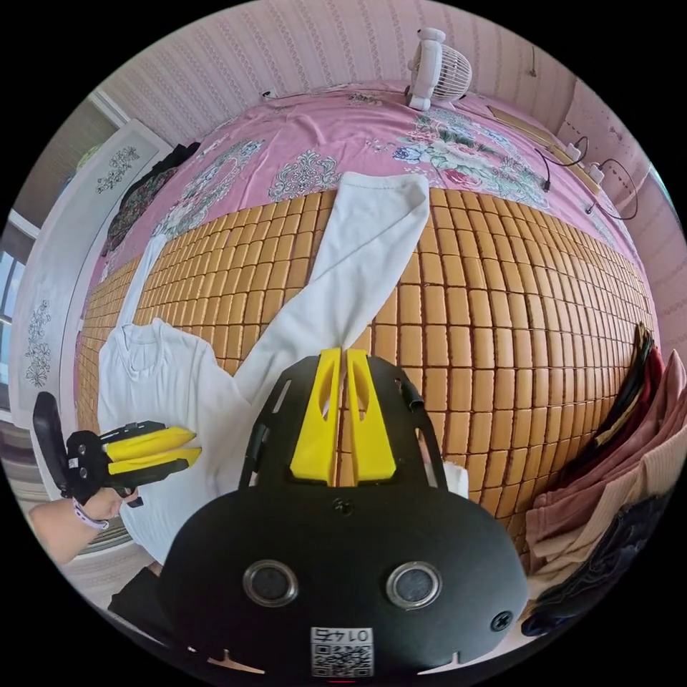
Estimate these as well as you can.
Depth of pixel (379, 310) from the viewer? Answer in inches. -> 8 in.
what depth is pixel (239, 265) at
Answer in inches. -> 10 in.
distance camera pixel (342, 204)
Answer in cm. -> 23 cm.
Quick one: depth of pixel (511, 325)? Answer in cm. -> 17 cm.
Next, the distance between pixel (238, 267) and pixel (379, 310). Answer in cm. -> 20 cm.
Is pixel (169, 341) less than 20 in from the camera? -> Yes.
